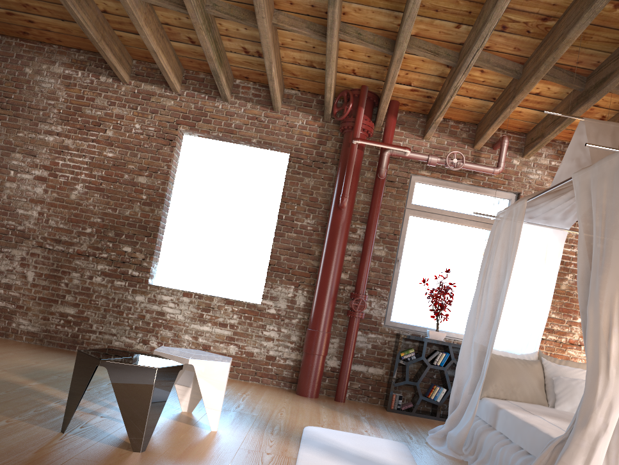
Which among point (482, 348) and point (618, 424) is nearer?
point (618, 424)

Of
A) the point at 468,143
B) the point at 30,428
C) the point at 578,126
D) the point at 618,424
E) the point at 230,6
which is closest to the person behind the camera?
the point at 618,424

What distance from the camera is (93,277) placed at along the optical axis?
6.46 metres

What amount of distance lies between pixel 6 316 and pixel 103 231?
4.67 ft

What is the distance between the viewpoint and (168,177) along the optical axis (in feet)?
21.6

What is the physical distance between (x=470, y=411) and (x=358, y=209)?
2805 mm

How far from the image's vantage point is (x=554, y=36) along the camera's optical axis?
14.5 feet

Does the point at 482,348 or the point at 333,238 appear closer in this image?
the point at 482,348

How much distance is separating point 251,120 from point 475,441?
426 cm

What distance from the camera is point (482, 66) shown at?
5.09 m

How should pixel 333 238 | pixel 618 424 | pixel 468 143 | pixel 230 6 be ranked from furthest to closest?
pixel 468 143 → pixel 333 238 → pixel 230 6 → pixel 618 424

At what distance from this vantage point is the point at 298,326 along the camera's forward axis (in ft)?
20.8

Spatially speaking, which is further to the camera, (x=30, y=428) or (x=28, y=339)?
(x=28, y=339)

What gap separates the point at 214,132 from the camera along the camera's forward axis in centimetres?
664

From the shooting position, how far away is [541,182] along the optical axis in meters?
6.49

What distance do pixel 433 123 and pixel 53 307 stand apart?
4.66m

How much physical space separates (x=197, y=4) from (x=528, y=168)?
157 inches

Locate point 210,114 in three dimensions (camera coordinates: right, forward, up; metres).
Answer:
(-1.14, 6.67, 1.34)

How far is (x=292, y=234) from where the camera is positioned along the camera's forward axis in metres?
6.48

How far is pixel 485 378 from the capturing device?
15.3 feet

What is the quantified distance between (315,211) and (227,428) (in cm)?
306

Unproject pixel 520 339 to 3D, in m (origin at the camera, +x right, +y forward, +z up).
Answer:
(1.92, 4.98, -0.96)

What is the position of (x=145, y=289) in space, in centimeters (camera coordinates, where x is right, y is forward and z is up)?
(-184, 644, -65)
